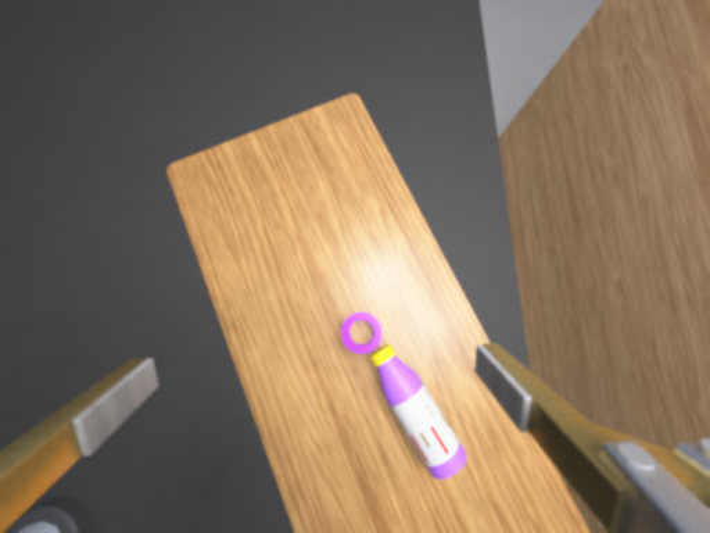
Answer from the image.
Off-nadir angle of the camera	11 degrees
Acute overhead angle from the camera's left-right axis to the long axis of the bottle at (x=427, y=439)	58 degrees
